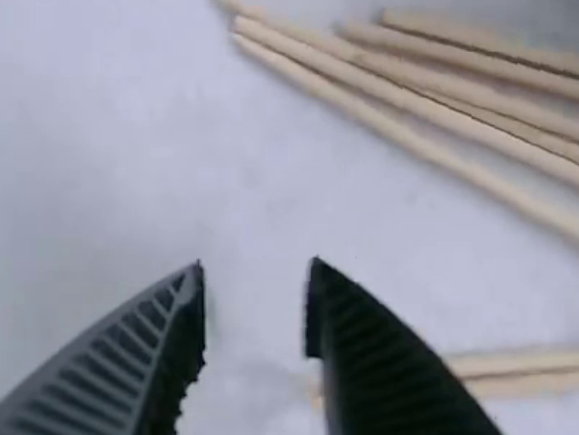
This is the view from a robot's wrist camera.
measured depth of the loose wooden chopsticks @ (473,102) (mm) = 205
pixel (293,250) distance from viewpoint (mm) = 225
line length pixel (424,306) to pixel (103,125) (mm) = 136
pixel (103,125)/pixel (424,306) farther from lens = pixel (103,125)
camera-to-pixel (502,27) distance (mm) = 201
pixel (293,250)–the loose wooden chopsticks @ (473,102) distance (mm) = 76
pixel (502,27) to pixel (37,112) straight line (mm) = 177
